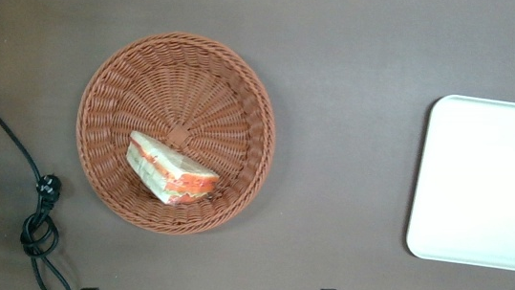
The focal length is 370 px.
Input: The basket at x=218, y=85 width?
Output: 290 mm
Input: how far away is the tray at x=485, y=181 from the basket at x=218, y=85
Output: 448 mm
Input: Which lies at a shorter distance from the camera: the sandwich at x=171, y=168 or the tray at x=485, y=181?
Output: the sandwich
